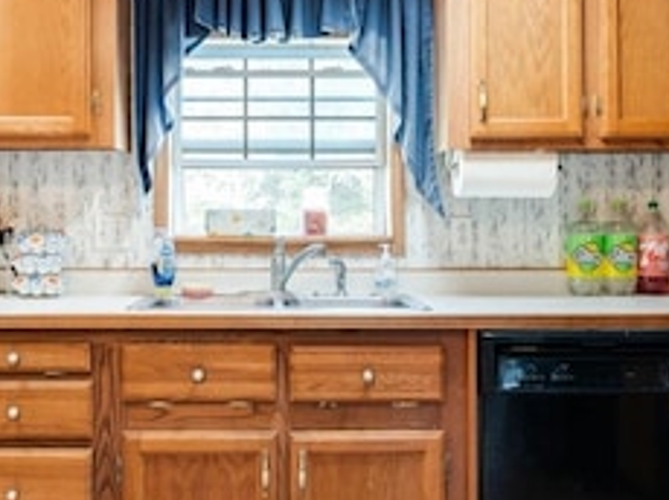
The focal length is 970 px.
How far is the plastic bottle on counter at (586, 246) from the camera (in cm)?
323.2
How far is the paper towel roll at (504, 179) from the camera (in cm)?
310.7
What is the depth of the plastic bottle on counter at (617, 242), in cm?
321.7
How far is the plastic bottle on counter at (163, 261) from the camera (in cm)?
322.7
